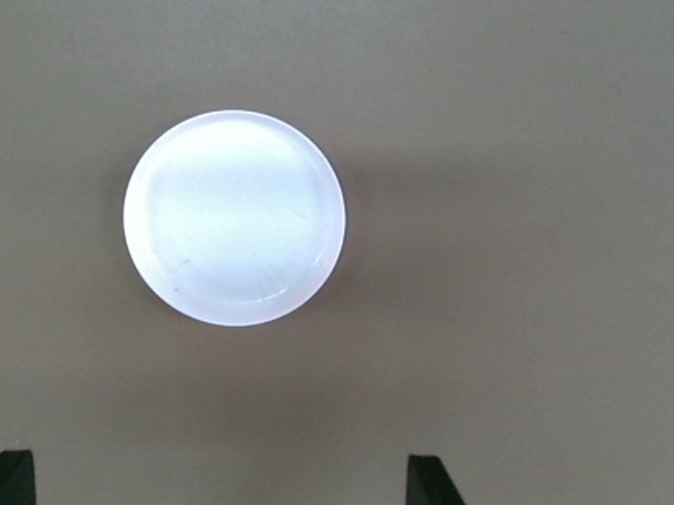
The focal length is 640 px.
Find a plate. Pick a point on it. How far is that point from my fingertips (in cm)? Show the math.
Where the fingertips would meet: at (226, 469), depth ≈ 16.4 cm
Plate: at (233, 215), depth ≈ 54.4 cm
Ahead = object depth − fingertip depth = 54.4 − 16.4 = 38.0 cm
Right of the fingertips ≈ -1.9 cm
Down from the fingertips ≈ -8.0 cm
Straight-line distance = √(ahead² + right² + down²) = √(38.0² + (-1.9)² + (-8.0)²) = 38.9 cm
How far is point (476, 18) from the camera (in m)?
0.506
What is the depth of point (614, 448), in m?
0.604
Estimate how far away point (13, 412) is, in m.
0.599
